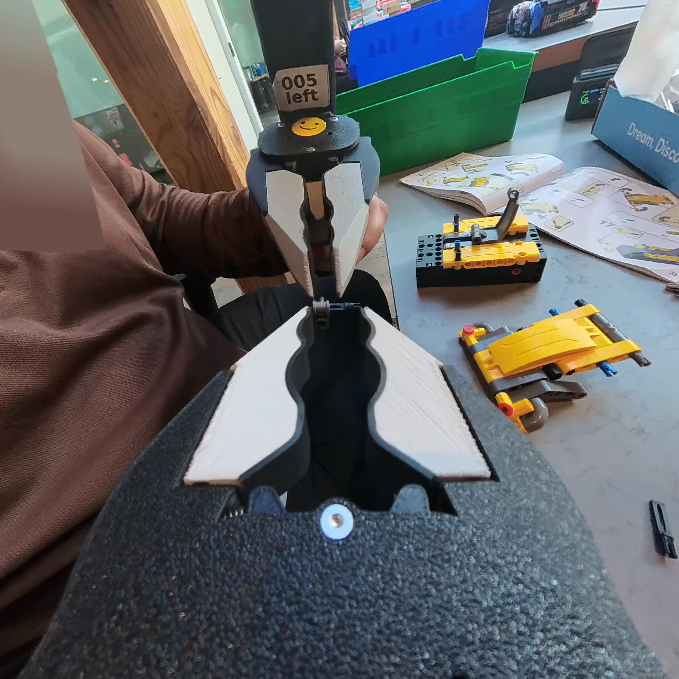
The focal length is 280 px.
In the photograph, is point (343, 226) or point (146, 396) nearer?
point (343, 226)

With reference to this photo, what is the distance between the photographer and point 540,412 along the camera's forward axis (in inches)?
6.40

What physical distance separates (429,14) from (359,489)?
87.9 cm

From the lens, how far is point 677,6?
0.241 metres

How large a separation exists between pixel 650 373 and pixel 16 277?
1.332 ft

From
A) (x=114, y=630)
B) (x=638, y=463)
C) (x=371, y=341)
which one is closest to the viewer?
(x=114, y=630)

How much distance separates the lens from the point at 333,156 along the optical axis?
199 mm

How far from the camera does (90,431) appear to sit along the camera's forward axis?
0.610ft

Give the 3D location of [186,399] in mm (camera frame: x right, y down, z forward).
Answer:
(-129, 50, 241)

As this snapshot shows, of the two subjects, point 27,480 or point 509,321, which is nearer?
point 27,480

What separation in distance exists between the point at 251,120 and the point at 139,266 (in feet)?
18.187

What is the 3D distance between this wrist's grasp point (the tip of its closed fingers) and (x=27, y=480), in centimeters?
19.6

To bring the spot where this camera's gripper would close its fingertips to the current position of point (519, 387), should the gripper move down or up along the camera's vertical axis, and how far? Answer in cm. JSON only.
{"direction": "down", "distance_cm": 4.3}

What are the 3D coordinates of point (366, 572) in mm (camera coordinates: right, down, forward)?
(4, 37, 45)

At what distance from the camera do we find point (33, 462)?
16.2 centimetres

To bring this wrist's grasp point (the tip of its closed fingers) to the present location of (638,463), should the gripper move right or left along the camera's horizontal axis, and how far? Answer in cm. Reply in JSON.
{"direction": "right", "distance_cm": 15.8}

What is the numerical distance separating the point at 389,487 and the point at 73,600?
0.062 m

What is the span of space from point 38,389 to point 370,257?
1324mm

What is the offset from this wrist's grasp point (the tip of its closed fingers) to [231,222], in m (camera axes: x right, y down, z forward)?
(-0.117, -0.114, 0.157)

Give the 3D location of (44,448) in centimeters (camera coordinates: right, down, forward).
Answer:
(-17.4, 6.4, 16.8)

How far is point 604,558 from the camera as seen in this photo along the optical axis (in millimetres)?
130

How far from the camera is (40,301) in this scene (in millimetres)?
190

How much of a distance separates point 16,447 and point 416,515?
22.3 cm

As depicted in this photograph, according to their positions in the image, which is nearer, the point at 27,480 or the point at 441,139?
the point at 27,480

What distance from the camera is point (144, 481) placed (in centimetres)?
6.2

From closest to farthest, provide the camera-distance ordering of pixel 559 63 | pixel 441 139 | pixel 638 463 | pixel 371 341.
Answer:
1. pixel 371 341
2. pixel 638 463
3. pixel 441 139
4. pixel 559 63

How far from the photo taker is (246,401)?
0.082m
